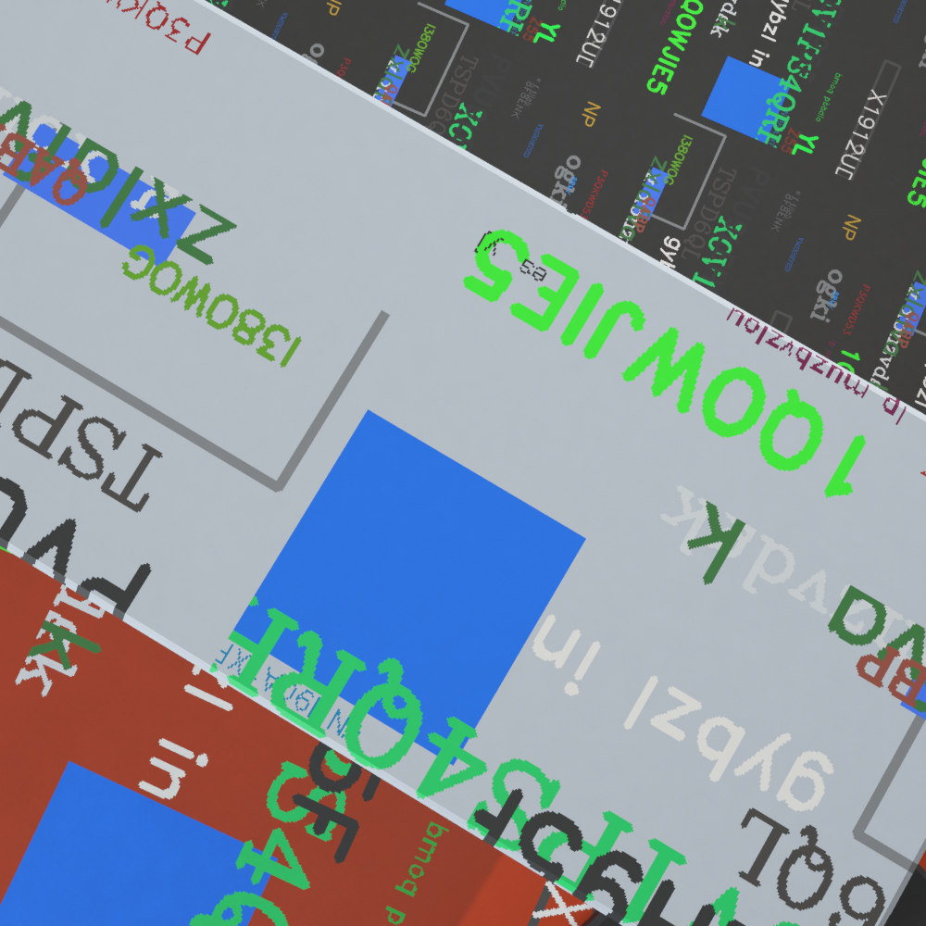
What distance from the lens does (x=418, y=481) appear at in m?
0.13

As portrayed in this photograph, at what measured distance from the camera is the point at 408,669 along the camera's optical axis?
0.421 ft

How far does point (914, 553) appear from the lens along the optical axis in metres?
0.13

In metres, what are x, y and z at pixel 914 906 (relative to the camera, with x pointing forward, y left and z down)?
(0.413, -0.135, 0.133)

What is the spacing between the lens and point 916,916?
41.3 cm

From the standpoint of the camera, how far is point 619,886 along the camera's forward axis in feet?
0.41

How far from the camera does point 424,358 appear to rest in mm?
132

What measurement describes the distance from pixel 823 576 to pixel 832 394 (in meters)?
0.02

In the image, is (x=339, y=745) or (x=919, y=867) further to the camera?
(x=919, y=867)

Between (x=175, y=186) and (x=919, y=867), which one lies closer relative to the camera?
(x=175, y=186)

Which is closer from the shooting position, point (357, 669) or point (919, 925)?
point (357, 669)

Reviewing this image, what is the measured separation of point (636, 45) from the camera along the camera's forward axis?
1.18m

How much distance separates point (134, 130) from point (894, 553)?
0.274 feet

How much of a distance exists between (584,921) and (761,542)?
1.048 feet

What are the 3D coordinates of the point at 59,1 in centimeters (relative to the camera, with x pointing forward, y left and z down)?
(13.6, 4.0, -4.6)

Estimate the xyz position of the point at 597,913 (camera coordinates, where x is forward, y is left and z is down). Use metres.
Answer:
(0.416, -0.041, 0.136)

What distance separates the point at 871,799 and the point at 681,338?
46mm

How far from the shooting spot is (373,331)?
0.13m

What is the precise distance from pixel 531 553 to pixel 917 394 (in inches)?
42.54

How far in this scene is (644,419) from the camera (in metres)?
0.13
